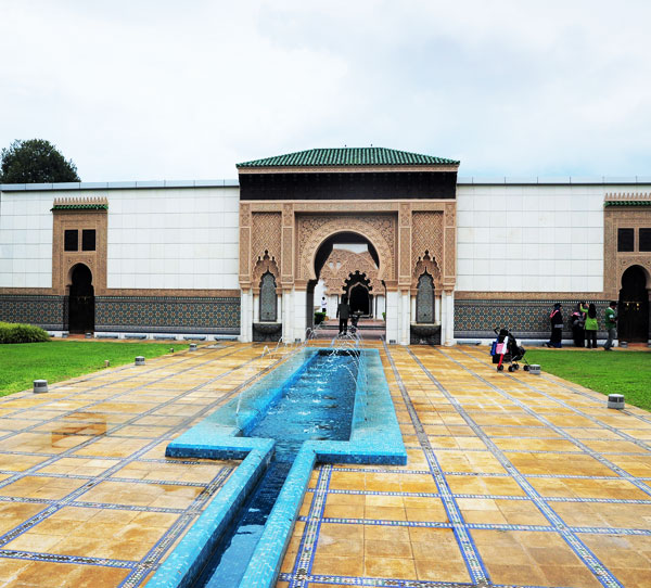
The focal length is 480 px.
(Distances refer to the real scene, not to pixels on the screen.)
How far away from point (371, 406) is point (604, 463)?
6.57 feet

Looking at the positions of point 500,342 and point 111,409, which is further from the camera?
point 500,342

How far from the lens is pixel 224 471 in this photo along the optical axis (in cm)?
304

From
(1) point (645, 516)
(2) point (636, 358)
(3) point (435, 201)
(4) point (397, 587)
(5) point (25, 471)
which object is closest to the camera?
(4) point (397, 587)

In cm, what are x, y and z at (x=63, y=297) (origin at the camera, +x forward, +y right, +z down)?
(1262, -692, 10)

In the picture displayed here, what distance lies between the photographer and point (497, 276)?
1157cm

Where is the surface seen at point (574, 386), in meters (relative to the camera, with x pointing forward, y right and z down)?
(6.10, 3.18, 1.18)

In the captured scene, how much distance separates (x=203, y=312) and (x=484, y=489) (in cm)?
1036

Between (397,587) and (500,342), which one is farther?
(500,342)

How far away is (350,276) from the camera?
76.3 feet

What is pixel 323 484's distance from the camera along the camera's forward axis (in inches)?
113

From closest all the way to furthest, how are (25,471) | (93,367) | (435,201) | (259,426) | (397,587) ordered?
(397,587) → (25,471) → (259,426) → (93,367) → (435,201)

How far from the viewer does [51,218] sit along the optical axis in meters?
12.6

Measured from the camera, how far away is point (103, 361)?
26.0ft

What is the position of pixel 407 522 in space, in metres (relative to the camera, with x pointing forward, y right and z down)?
(2.36, 0.41, 1.13)

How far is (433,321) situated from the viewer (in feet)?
38.3

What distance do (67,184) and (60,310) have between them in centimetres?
331

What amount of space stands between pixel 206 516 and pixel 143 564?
339mm

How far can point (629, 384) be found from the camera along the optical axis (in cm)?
620

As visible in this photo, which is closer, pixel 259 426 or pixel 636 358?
pixel 259 426

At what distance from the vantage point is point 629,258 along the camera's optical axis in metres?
11.3

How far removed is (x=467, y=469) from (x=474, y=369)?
4.72m

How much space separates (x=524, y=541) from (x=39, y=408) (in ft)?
14.4
